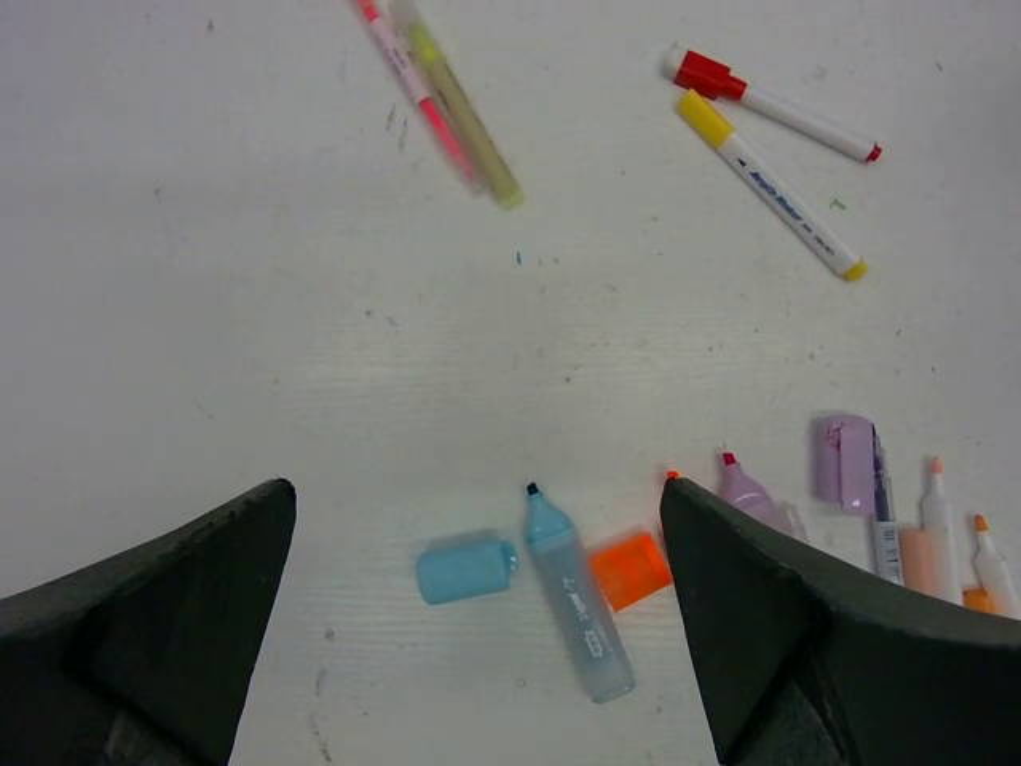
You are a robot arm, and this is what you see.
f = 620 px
Let me know the length of the bare-tipped light blue highlighter at 583,615. A rough figure will do.
Answer:
4in
Please report the distance between the lens and the bare-tipped light blue highlighter at 583,615. A rough figure will do.
Answer:
11in
The bare-tipped light blue highlighter at 583,615 — how wide is it in reality? A rough figure will do.
Answer:
1in
Work out how far the yellow-capped pen at 426,55 is from the camera's viewpoint. A rough figure will do.
Answer:
12in
